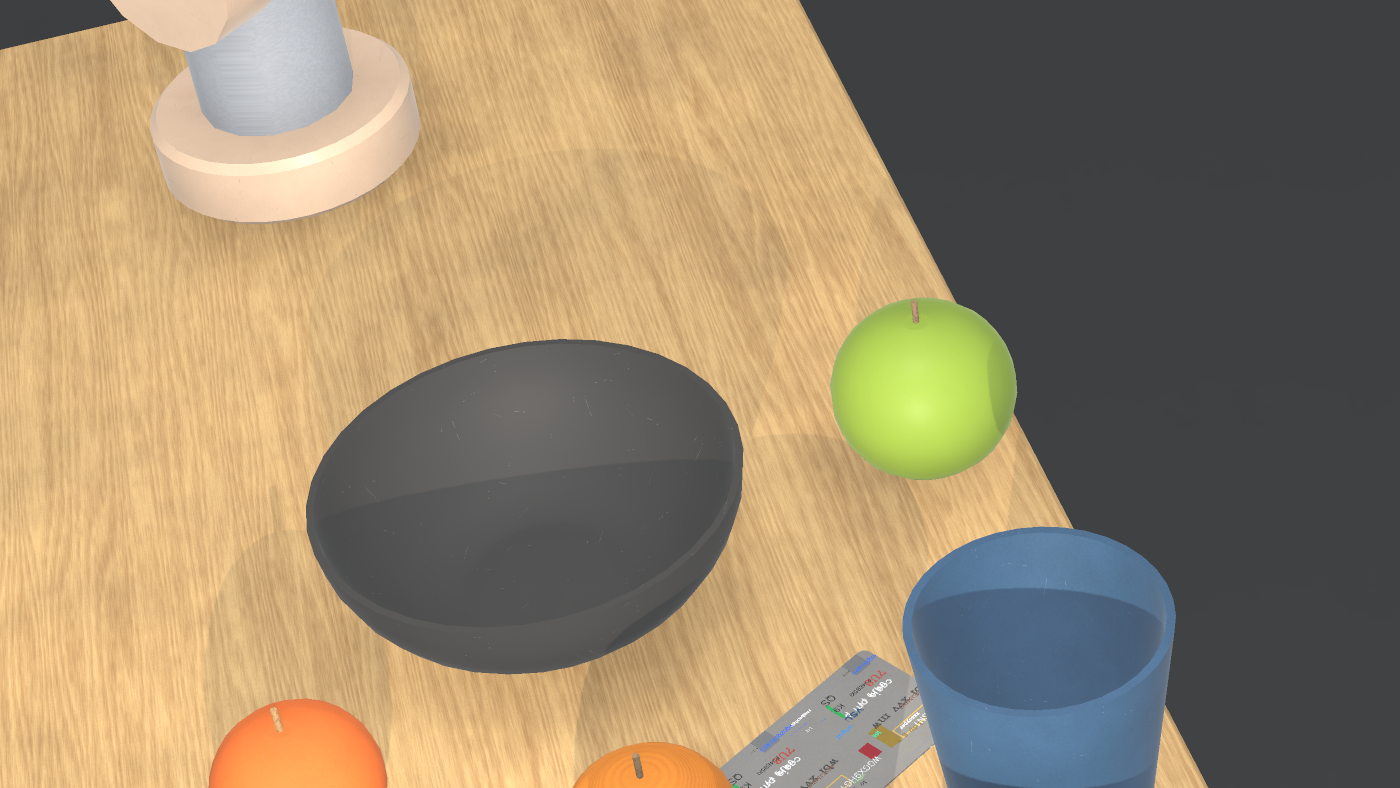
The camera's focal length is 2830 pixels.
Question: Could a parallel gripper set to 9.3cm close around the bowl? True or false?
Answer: false

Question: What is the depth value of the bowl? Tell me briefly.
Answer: Close to 115.9cm.

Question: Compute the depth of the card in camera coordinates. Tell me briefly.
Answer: Roughly 104.3cm from the viewpoint.

